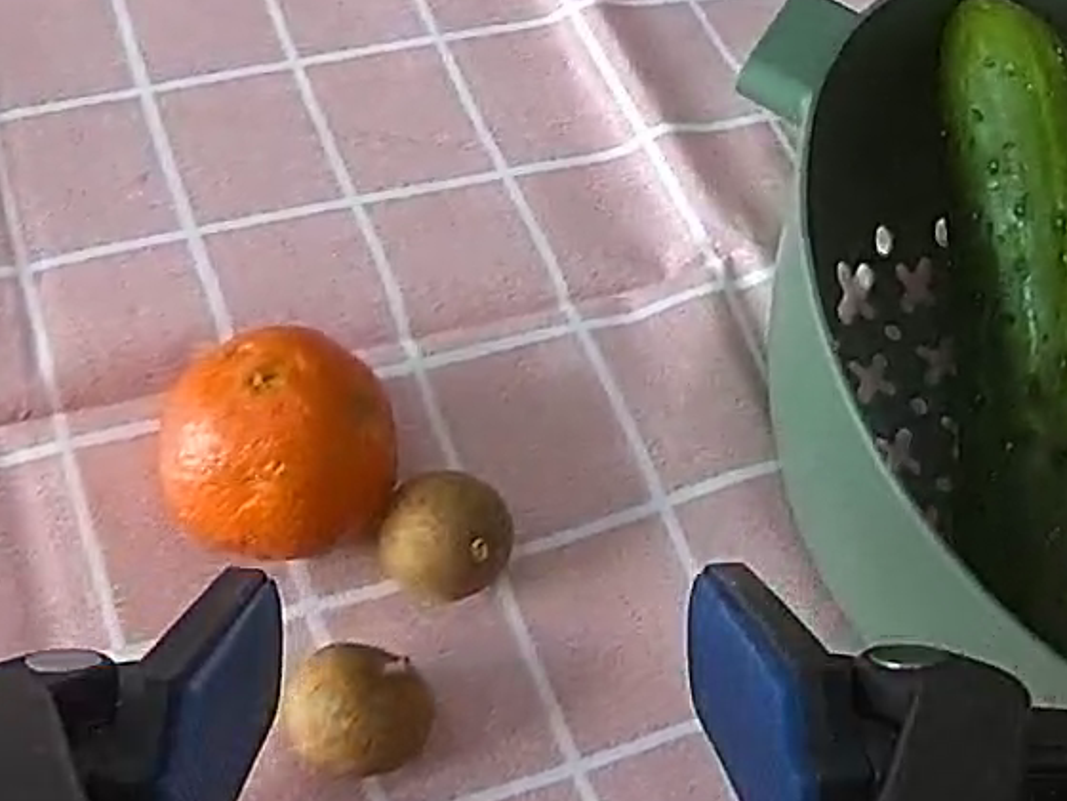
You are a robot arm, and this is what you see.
If a waterline drawn on the image rose steadily from its bottom edge, which of the brown kiwi-like fruit near (450,533) or the cucumber would it reach first?
Answer:
The brown kiwi-like fruit.
Which side of the cucumber, left or right as the camera sees it, would you poke so that it slides closer to the brown kiwi-like fruit near (450,533)?
Answer:
Right.
When resizing the outline of the large orange near (281,464) to match the brown kiwi-like fruit near (450,533), would a scale factor above 1 be an error?
Answer:
Yes.
Would the large orange near (281,464) survive a crop that discards the right half of the image?
Answer:
Yes.
To reach the brown kiwi-like fruit near (450,533) starting at the cucumber, which would be the wrong way to move in the image, right or left?
Answer:
Right.
Does dragging the large orange near (281,464) rightward take it away from the middle of the image?
Answer:
No.
